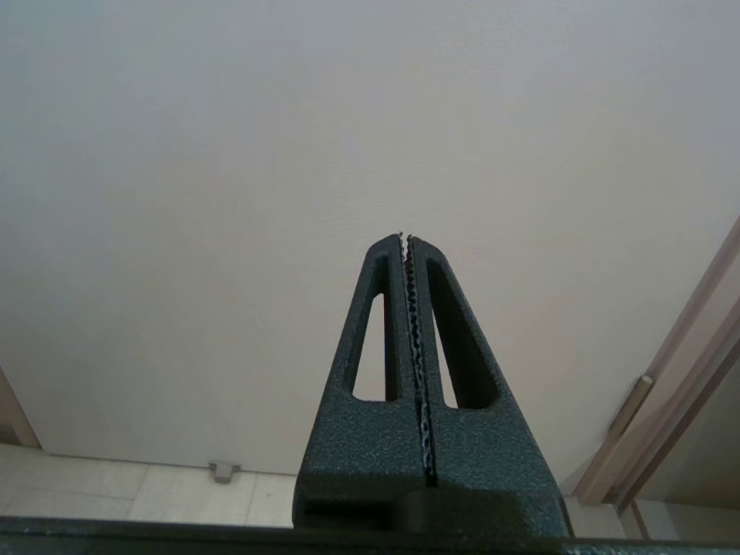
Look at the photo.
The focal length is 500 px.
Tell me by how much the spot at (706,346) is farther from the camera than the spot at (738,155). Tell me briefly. Approximately 12.8 cm.
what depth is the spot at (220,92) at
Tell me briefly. Maybe 45.5 cm.
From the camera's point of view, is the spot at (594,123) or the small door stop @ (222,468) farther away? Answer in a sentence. The small door stop @ (222,468) is further away.
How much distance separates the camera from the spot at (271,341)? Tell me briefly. Close to 64.1 cm.
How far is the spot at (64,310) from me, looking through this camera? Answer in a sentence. It's roughly 62.1 cm from the lens.
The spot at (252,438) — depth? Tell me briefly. Maybe 77.1 cm.
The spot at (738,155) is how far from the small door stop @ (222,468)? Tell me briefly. Around 81.5 cm.
